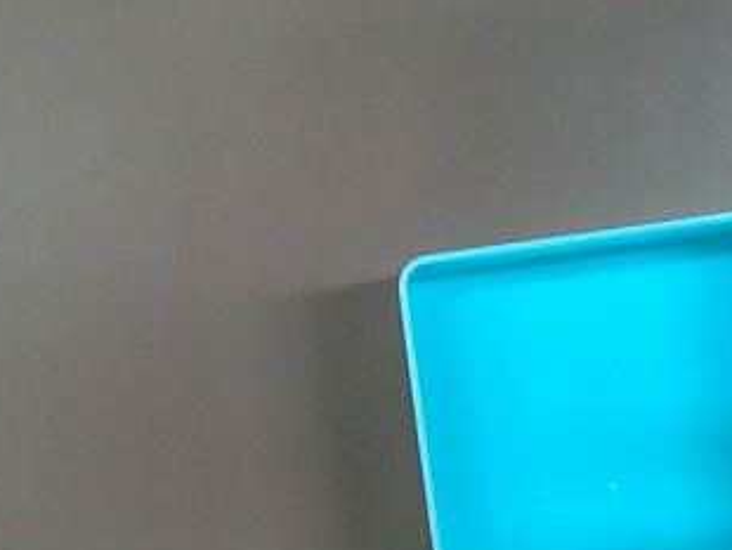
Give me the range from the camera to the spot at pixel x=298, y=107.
around 0.558 meters
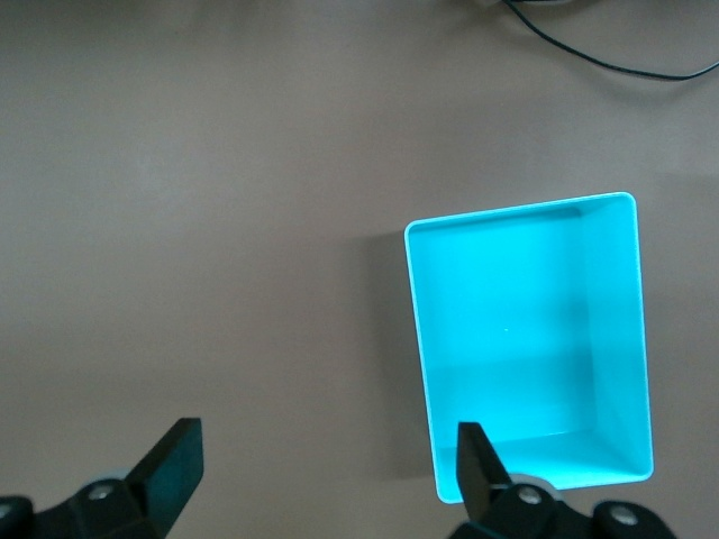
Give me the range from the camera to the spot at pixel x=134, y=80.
around 0.542 meters
